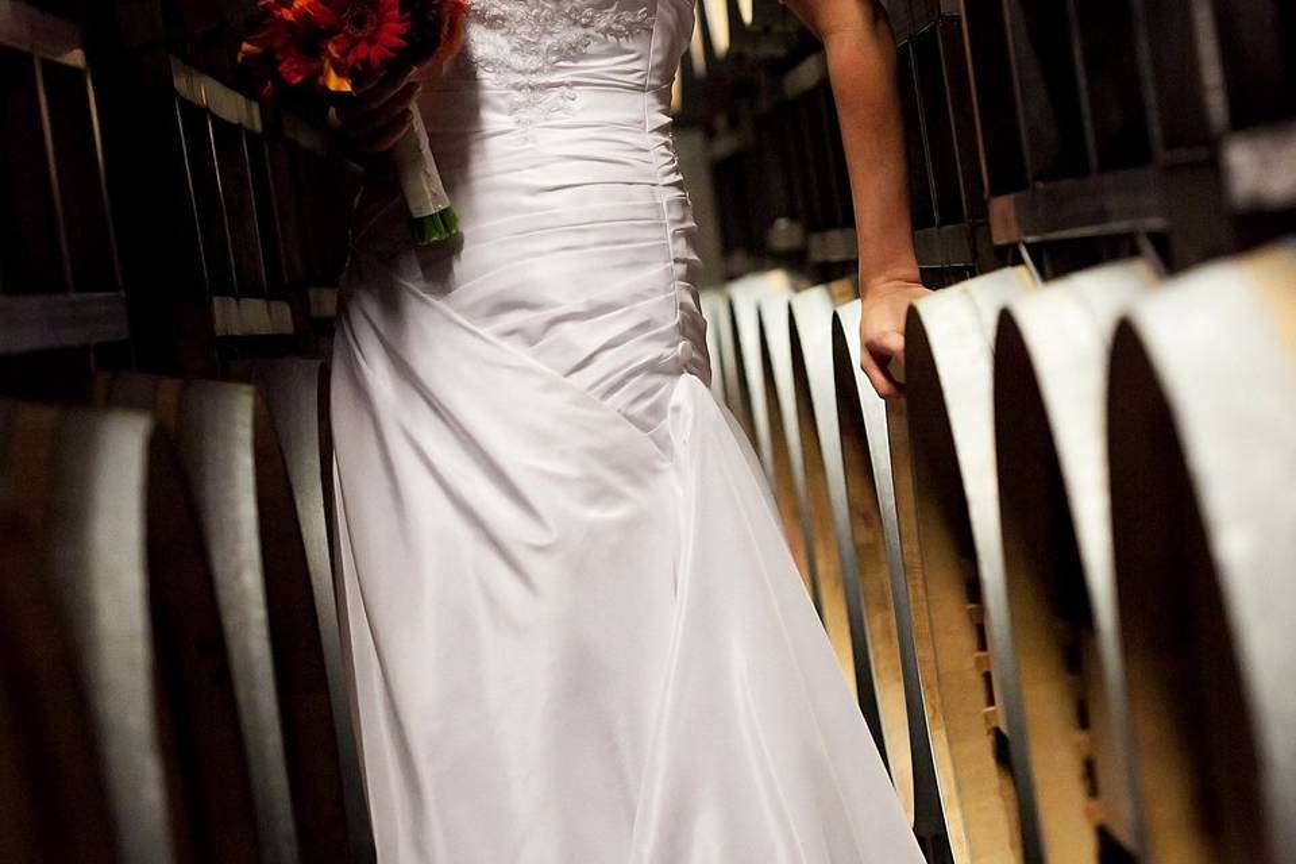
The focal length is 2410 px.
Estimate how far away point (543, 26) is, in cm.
252.8
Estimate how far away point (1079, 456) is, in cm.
180.7
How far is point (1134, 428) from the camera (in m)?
1.697
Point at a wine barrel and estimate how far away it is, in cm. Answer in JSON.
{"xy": [848, 535], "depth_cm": 284.1}
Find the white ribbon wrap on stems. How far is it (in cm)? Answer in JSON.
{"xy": [423, 185], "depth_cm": 246.8}
